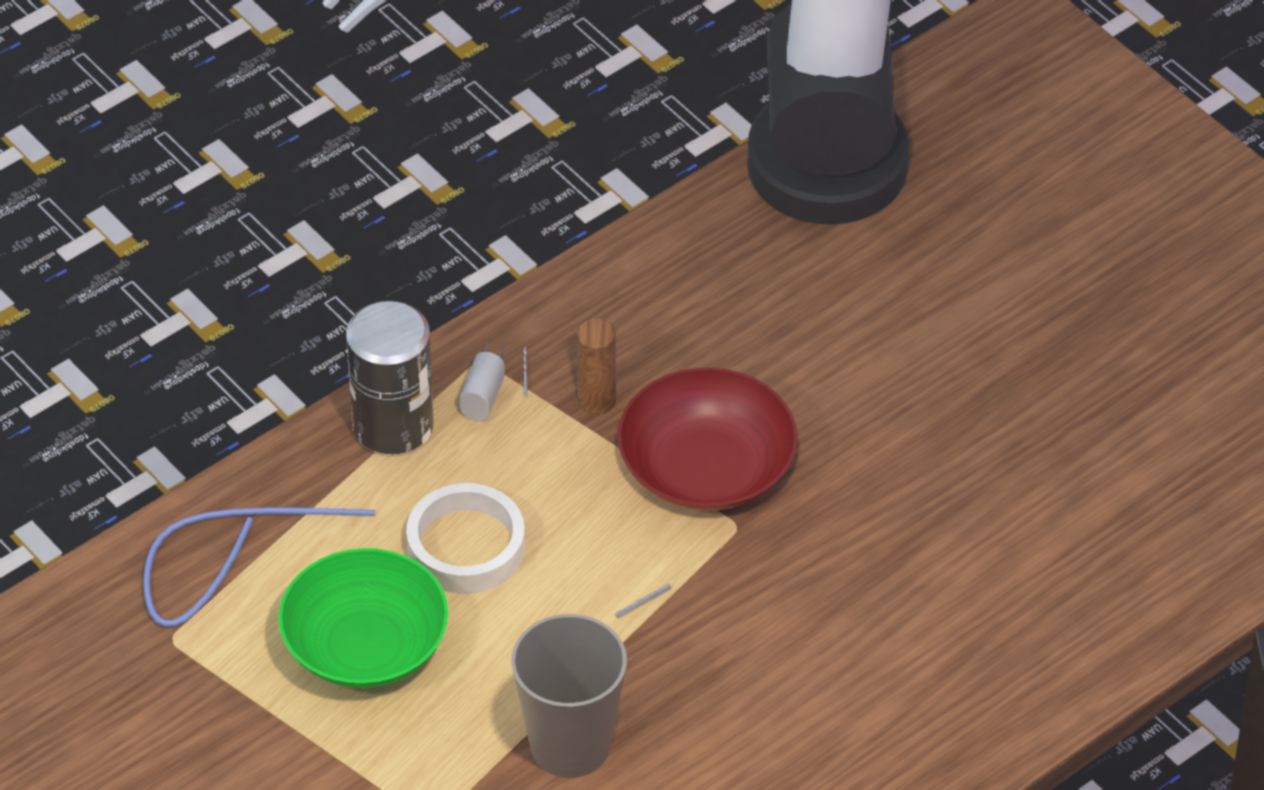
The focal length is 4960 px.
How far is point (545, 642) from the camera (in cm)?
378.9
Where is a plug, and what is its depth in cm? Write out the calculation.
Position in the image: (482, 385)
Edges: (469, 417), (495, 354)
Apparent size = sqrt((495 - 469)^2 + (417 - 354)^2) = 68 px
Physical size ≈ 5.6 cm
Distance = focal length * physical size / apparent size = 4960 * 5.6 / 68 = 408.5 cm
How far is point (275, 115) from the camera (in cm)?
534.4
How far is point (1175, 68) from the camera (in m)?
5.388
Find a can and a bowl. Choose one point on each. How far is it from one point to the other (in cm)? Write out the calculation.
Can: at (390, 377), depth ≈ 394.0 cm
Bowl: at (707, 437), depth ≈ 402.6 cm
Offset across the image ≈ 25.8 cm
Depth offset = 402.6 - 394.0 = 8.6 cm
Straight-line distance = sqrt(offset across the image^2 + depth offset^2) = sqrt(25.8^2 + 8.6^2) = 27.2 cm
